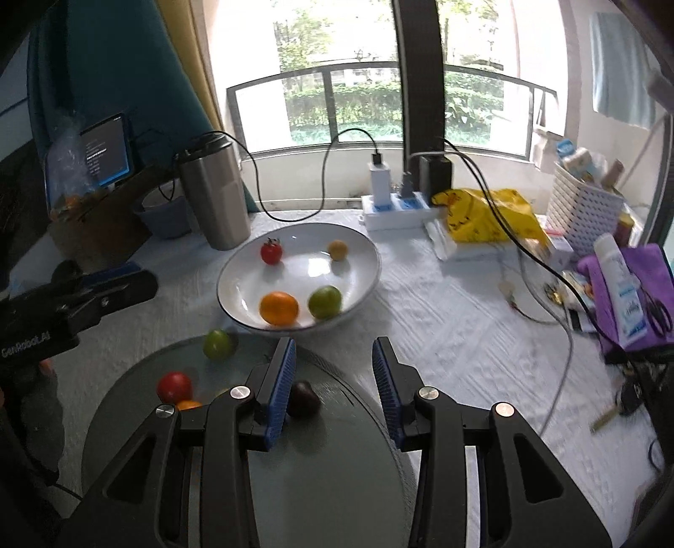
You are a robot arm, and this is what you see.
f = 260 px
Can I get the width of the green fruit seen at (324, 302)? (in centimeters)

3.3 centimeters

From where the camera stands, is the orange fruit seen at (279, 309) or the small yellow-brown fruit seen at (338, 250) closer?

The orange fruit

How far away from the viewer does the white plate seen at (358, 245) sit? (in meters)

0.301 meters

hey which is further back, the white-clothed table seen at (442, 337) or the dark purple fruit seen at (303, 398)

The white-clothed table

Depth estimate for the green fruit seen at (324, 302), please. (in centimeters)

22.6 centimeters

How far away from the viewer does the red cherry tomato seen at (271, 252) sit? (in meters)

0.305 meters

